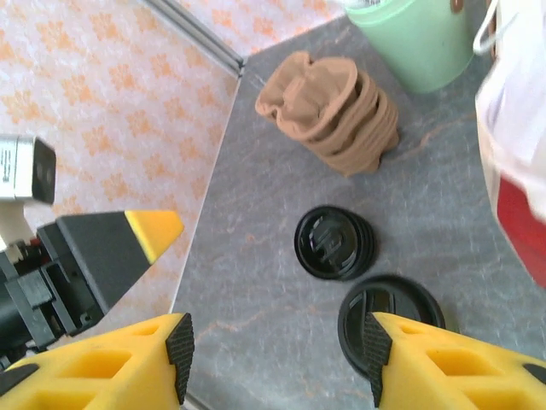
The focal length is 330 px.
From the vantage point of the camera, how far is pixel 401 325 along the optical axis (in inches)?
3.19

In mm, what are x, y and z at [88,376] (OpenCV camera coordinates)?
(-40, 37, 69)

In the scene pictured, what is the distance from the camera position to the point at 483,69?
40.1cm

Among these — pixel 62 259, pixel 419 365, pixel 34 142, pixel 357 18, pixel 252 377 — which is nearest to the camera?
pixel 419 365

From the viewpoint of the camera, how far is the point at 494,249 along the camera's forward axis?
1.089 ft

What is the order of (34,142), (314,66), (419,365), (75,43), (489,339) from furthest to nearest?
1. (75,43)
2. (314,66)
3. (489,339)
4. (34,142)
5. (419,365)

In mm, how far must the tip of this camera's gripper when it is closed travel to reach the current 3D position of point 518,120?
121

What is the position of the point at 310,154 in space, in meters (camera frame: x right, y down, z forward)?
(0.057, -0.079, 0.549)

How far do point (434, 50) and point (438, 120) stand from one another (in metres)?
0.082

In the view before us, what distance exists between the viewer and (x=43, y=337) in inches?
7.11

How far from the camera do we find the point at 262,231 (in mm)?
566

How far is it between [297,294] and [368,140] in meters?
0.234

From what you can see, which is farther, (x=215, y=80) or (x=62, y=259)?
(x=215, y=80)

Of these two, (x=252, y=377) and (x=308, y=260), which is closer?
(x=308, y=260)

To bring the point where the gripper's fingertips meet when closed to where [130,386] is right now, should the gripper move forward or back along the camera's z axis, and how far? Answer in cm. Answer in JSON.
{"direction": "back", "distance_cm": 3.5}

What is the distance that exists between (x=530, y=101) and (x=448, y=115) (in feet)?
1.018

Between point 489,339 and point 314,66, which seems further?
point 314,66

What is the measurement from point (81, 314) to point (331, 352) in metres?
0.311

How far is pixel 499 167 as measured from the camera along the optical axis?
11.5cm

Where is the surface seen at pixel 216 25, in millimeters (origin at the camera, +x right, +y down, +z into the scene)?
(-138, -405, 759)

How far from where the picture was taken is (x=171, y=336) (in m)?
0.077

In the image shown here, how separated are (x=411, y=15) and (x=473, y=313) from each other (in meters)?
0.308

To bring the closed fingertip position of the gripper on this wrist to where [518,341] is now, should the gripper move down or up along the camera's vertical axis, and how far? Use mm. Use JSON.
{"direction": "down", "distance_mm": 90}

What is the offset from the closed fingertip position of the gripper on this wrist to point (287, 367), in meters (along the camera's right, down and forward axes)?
(0.014, 0.187, 0.353)

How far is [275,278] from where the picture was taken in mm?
511

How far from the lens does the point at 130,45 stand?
0.679 metres

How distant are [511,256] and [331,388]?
247 mm
